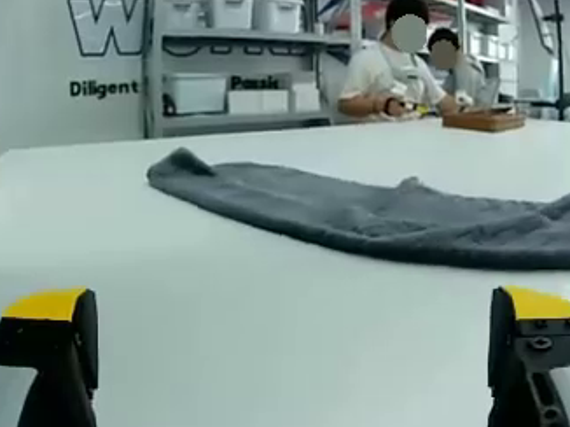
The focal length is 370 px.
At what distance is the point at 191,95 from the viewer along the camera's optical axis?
2.351m

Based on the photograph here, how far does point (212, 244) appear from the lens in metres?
0.400

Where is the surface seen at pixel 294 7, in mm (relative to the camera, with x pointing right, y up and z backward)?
(66, 1397, -2262)

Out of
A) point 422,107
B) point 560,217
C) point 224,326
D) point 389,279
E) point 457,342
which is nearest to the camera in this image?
point 457,342

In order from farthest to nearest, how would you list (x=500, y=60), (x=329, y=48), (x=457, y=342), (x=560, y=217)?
(x=500, y=60)
(x=329, y=48)
(x=560, y=217)
(x=457, y=342)

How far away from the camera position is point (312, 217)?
433 millimetres

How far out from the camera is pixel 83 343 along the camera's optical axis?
3.52 inches

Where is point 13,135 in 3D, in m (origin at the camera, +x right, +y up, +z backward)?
(-1.973, 0.440, -2.119)

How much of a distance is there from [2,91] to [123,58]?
0.975 meters

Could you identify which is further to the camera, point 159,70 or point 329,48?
point 329,48

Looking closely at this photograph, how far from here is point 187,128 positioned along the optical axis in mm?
2680

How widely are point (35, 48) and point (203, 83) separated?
130.2 centimetres

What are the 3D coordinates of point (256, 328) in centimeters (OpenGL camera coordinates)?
(-2.1, -8.5, -26.3)

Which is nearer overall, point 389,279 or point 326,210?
point 389,279

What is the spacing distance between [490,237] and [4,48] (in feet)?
9.471

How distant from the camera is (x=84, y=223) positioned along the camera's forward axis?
43.4cm

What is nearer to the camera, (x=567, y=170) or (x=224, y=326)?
(x=224, y=326)

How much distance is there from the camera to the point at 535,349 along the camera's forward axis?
7.1 cm

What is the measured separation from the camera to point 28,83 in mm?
2062

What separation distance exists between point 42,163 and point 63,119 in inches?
76.32

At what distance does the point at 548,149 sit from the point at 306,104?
2.183 m

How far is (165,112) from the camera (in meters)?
2.388

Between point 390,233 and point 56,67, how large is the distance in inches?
105.29
